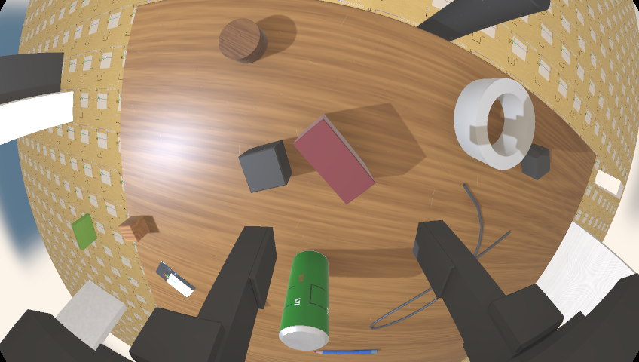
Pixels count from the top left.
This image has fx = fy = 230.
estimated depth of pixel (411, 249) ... 30.7 centimeters
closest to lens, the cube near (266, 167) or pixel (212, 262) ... the cube near (266, 167)
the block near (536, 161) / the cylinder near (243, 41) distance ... 40.5 centimeters
